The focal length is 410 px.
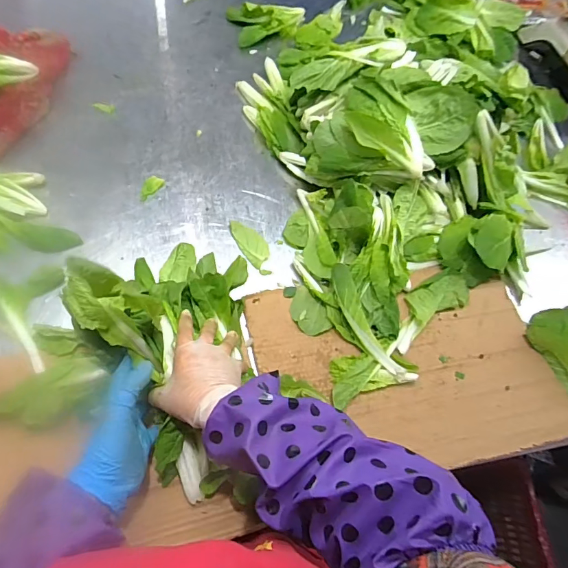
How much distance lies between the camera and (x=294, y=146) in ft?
2.341

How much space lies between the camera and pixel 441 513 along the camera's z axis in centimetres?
27.1

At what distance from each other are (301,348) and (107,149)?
0.456m

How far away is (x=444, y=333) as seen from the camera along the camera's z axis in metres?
0.627

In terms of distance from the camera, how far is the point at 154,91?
2.440 ft

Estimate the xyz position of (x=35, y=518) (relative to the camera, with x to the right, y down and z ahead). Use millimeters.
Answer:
(-199, 187, 309)

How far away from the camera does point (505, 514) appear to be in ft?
3.679

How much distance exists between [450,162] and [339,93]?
0.677 ft

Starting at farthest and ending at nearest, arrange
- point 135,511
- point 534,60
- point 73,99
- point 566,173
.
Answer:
point 534,60, point 566,173, point 73,99, point 135,511

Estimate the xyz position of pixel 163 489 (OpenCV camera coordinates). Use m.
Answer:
(-0.141, 0.238, 0.461)

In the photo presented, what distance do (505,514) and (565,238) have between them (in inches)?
30.99

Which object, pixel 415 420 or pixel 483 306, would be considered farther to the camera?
pixel 483 306

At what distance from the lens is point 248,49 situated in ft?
2.694

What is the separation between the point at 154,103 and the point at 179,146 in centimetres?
10.4

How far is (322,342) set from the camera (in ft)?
1.925

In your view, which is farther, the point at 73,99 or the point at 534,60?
the point at 534,60

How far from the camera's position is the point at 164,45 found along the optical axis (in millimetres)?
795

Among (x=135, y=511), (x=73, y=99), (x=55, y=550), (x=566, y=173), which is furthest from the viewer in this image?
(x=566, y=173)

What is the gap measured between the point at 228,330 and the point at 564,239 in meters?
0.600

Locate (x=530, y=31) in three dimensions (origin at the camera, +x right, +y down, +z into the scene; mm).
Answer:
(504, -521, 908)

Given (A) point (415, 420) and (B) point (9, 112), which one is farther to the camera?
(B) point (9, 112)

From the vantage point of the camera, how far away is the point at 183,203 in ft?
2.167

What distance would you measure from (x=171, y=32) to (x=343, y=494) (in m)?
0.867
